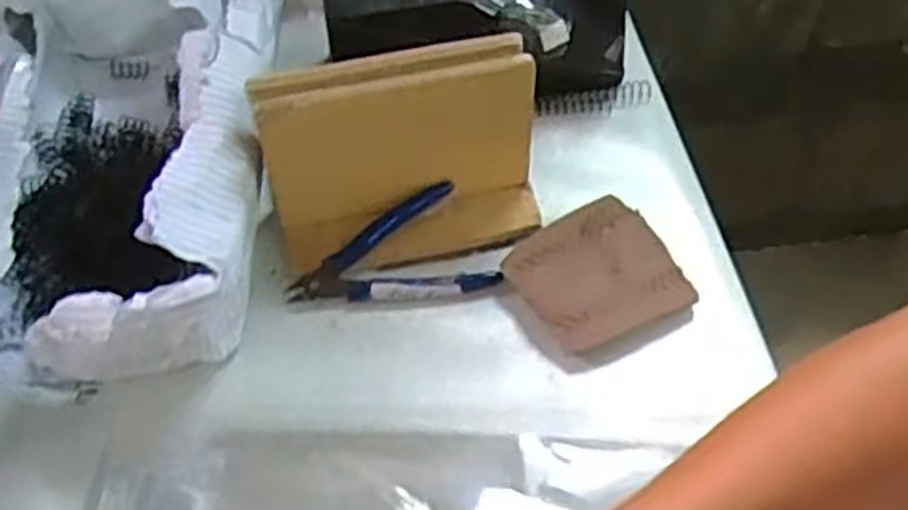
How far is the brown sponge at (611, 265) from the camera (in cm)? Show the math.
Opposite edges: (537, 317), (661, 240)
True size across the view ≈ 8.7 cm
Size in pixels = sqrt((661 - 537)^2 + (317 - 240)^2) = 146 px
Focal length ≈ 920 px
Distance = focal length * true size / size in pixels = 920 * 8.7 / 146 = 54.8 cm
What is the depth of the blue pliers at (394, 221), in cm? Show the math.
Opposite edges: (287, 287), (445, 199)
True size across the view ≈ 10.9 cm
Size in pixels = sqrt((445 - 287)^2 + (287 - 199)^2) = 181 px
Distance = focal length * true size / size in pixels = 920 * 10.9 / 181 = 55.4 cm
